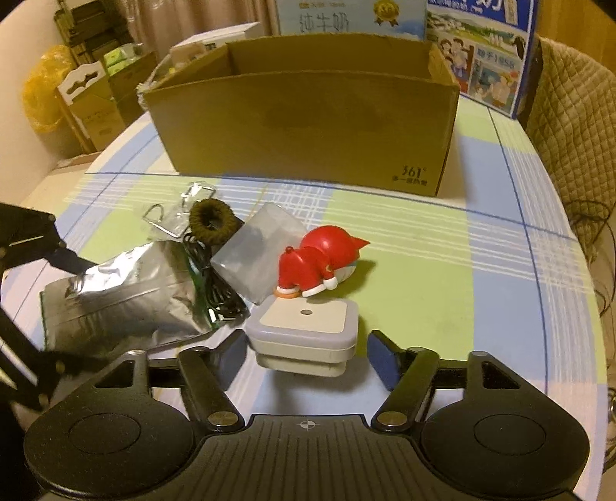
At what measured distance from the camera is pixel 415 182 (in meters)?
0.28

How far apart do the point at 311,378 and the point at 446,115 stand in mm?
240

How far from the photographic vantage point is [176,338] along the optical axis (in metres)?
0.21

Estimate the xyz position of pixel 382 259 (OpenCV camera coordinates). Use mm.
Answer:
(66, -7, 247)

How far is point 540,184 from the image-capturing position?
29.1 centimetres

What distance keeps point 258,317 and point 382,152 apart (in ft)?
0.66

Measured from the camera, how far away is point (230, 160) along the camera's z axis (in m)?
0.32

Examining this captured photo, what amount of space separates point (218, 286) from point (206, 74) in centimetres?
33.6

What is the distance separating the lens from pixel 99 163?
0.43m

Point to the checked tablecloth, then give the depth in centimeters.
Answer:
(500, 269), 22.6 centimeters

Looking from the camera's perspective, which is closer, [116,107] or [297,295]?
[297,295]

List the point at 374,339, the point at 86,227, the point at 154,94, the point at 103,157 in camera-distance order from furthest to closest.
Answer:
the point at 103,157 > the point at 86,227 > the point at 154,94 > the point at 374,339

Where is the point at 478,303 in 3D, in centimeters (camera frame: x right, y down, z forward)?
(14.3, 3.1, 21.1)

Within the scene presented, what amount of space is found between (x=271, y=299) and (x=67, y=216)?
0.42 metres

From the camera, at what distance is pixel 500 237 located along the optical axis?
24.8 centimetres

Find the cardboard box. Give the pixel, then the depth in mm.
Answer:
(308,115), 244 mm

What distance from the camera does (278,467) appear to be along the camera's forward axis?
0.141 feet

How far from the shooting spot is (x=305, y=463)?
4.4cm

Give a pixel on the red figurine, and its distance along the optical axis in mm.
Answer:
[319, 265], 192 mm

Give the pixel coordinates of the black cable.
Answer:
[216,289]

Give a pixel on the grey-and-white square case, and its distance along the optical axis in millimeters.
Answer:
[303, 331], 137 millimeters

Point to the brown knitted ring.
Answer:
(211, 221)

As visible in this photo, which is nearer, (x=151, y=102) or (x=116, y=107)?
(x=151, y=102)
